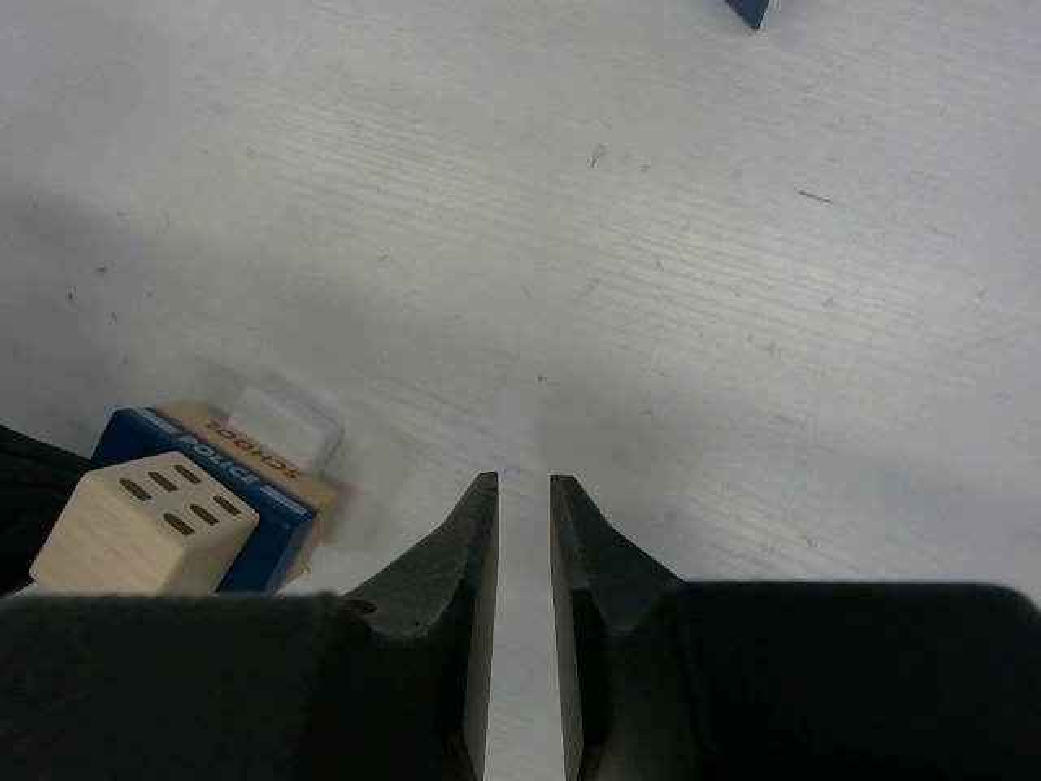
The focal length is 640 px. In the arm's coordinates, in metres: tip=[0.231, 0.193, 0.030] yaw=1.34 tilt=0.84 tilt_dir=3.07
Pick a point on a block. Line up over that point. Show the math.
Block: pixel (147, 524)
Spot straight below the gripper: (555, 451)
Offset right in the image ≈ -0.077 m
Offset up in the image ≈ -0.008 m
Image right, in the arm's axes = (cos(yaw), sin(yaw)) = (cos(1.34), sin(1.34)) = (0.229, 0.973)
Image up, in the arm's axes = (-sin(yaw), cos(yaw)) = (-0.973, 0.229)
Move = offset right · image right + offset up · image up = -0.077 · (0.229, 0.973) + (-0.008) · (-0.973, 0.229) = (-0.010, -0.077) m
Goal = tip + move = (0.231, 0.193) + (-0.010, -0.077) = (0.221, 0.116) m
Length of the move = √((-0.010)² + (-0.077)²) = 0.078 m
Lined up to begin with (within 0.02 m)? 0.078 ≥ 0.02, so no
